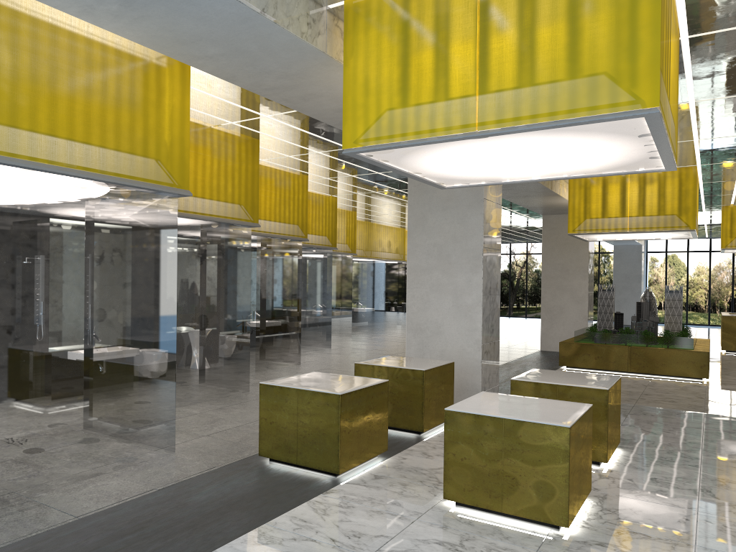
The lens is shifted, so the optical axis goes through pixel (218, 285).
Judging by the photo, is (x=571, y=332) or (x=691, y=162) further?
(x=571, y=332)

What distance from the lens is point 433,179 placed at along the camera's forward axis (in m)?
9.12

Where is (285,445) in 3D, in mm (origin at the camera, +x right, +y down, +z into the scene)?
(915, 2211, 8481)

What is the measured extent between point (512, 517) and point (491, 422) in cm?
105

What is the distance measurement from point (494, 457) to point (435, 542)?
1.26 metres

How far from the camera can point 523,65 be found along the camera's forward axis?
6041 mm

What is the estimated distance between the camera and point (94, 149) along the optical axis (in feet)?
25.6

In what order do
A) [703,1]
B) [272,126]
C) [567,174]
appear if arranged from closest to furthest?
[703,1] < [567,174] < [272,126]

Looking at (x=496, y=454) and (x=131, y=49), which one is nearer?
(x=496, y=454)

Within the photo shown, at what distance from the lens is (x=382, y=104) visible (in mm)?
6960

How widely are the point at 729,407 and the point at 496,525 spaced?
416 inches

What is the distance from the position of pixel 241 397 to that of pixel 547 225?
17130 mm

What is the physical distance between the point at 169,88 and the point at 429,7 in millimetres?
3725

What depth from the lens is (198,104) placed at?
37.8ft

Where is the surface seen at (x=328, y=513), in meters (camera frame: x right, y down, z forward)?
(1.22, 2.56, 6.88)

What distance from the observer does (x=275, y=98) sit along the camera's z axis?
9.25 metres

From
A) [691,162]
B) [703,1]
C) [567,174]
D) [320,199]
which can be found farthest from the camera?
[320,199]

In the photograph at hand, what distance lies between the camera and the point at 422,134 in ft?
21.9

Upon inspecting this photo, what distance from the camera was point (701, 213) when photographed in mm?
27222

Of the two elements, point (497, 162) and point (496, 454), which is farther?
point (497, 162)

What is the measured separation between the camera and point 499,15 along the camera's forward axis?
20.3ft

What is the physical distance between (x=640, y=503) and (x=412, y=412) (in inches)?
140

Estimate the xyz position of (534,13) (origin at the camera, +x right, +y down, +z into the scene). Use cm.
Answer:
(309, -265, 598)
